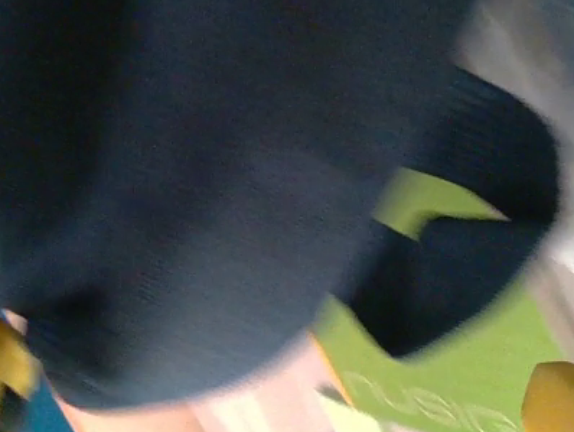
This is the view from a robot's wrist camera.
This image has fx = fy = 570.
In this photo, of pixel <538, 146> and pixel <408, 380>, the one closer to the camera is pixel <538, 146>.
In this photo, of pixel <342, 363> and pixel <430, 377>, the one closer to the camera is pixel <430, 377>.
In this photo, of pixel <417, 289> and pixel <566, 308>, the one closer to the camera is pixel <417, 289>.
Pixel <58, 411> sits 683 mm from the camera.
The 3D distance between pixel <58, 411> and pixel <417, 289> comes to 680 mm.
